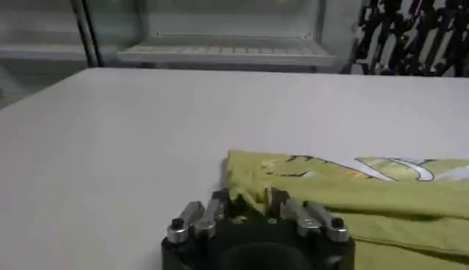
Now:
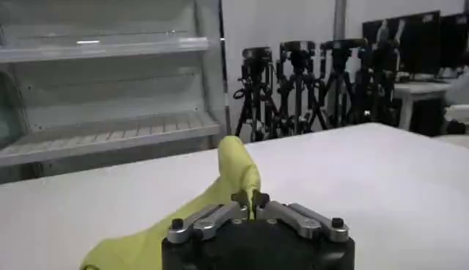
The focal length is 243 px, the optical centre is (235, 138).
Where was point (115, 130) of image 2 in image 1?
[225, 45]
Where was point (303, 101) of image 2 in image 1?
[442, 45]
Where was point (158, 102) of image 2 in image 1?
[267, 23]
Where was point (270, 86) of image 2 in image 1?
[413, 18]
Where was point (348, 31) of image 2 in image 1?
out of view
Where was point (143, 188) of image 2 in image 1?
[289, 95]
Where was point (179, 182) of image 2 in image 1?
[326, 96]
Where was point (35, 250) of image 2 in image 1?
[211, 123]
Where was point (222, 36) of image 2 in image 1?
out of view
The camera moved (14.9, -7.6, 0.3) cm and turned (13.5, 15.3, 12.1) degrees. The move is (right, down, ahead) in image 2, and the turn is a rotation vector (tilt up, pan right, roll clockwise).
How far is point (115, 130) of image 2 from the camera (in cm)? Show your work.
Same point in image 1: (225, 45)
Lens distortion: small
Corrected for the turn = (225, 45) rotated by (-13.5, -15.3, -12.1) degrees = (147, 114)
Parallax in x = 147 − 115 = 32 px
Pixels from centre = 147 − 235 = -88 px
Depth = (focal length × move right − pixels from centre × move ahead) ÷ parallax = (243 × 14.9 − (-88) × 0.3) ÷ 32 = (3620.7 − (-26.4)) ÷ 32 = 3647.1 ÷ 32 = 114.0 cm
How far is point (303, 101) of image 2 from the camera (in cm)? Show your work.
Same point in image 1: (442, 45)
Lens distortion: small
Corrected for the turn = (442, 45) rotated by (-13.5, -15.3, -12.1) degrees = (327, 89)
Parallax in x = 327 − 303 = 24 px
Pixels from centre = 327 − 235 = 92 px
Depth = (focal length × move right − pixels from centre × move ahead) ÷ parallax = (243 × 14.9 − 92 × 0.3) ÷ 24 = (3620.7 − 27.6) ÷ 24 = 3593.1 ÷ 24 = 149.7 cm
